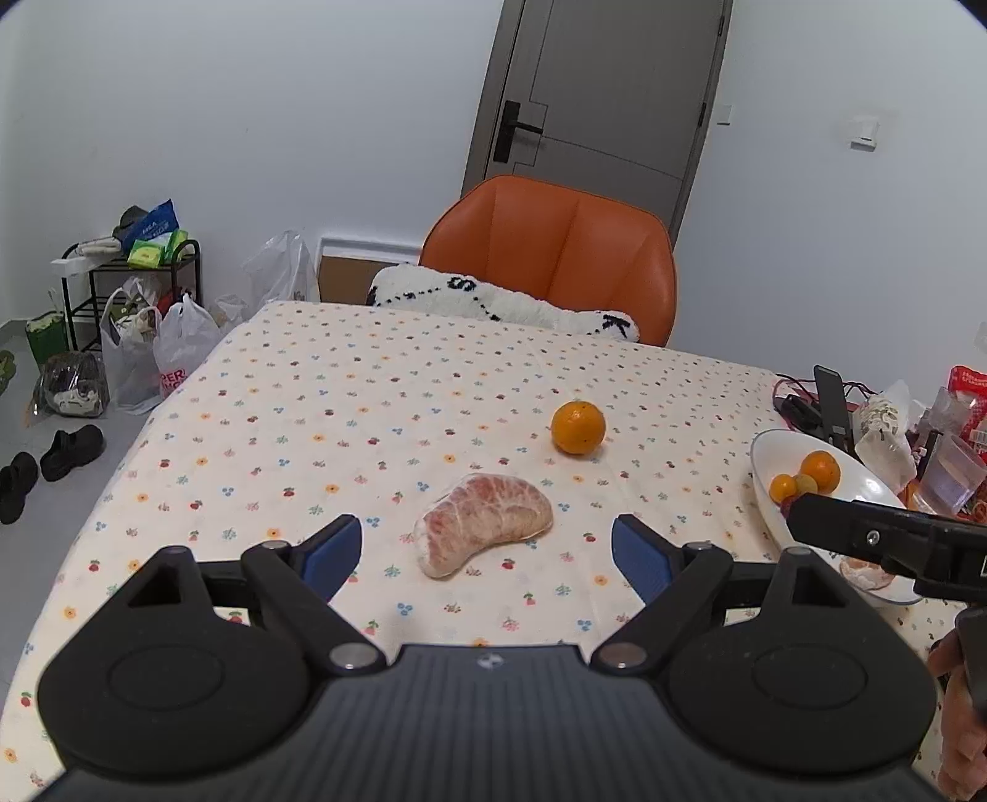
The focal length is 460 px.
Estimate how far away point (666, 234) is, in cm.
75.8
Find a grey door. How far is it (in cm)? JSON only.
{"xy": [605, 93], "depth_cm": 135.8}
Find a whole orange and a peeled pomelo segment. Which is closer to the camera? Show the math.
Whole orange: at (578, 427), depth ~ 31.6 cm
Peeled pomelo segment: at (483, 523), depth ~ 24.2 cm
Compare the depths: 24.2 < 31.6
Closer to the camera: peeled pomelo segment
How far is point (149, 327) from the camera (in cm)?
117.5
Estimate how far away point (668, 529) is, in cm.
28.0
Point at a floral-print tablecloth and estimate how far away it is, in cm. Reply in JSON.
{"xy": [346, 395], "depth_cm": 33.9}
